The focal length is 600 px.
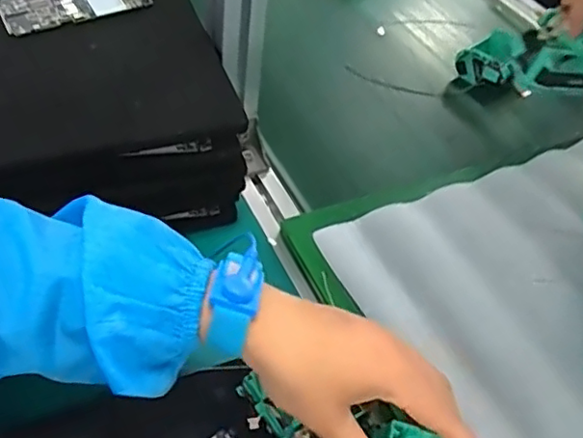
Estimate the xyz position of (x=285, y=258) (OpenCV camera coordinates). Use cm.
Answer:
(-0.6, 3.3, 51.6)

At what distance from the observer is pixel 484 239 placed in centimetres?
52.6

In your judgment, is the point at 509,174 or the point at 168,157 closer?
the point at 168,157

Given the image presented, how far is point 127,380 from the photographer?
31.2 centimetres

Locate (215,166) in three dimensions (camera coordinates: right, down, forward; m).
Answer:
(-0.059, -0.040, 0.462)

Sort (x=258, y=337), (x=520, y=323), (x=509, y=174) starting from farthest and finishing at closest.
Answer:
(x=509, y=174) → (x=520, y=323) → (x=258, y=337)

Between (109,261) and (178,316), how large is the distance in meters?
0.047

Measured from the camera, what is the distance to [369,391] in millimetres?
330

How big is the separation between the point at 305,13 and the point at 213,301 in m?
0.734

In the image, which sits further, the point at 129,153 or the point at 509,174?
the point at 509,174

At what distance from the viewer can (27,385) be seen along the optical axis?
0.388 meters

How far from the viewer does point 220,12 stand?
49.0 cm

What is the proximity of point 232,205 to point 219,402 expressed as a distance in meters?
0.171

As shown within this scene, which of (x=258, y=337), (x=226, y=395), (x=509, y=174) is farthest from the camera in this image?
(x=509, y=174)

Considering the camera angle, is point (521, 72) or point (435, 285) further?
point (521, 72)

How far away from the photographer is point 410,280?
48.8 cm

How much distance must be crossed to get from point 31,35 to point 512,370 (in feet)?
1.493

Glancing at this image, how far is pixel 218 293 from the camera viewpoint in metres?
0.314

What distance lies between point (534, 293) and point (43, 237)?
36.6 cm

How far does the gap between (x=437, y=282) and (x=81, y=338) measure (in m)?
0.285

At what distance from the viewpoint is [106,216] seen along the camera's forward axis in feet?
1.065

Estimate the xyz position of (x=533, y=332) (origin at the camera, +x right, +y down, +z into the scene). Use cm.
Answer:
(17.0, 8.1, 46.9)

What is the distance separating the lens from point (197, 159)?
0.452 metres
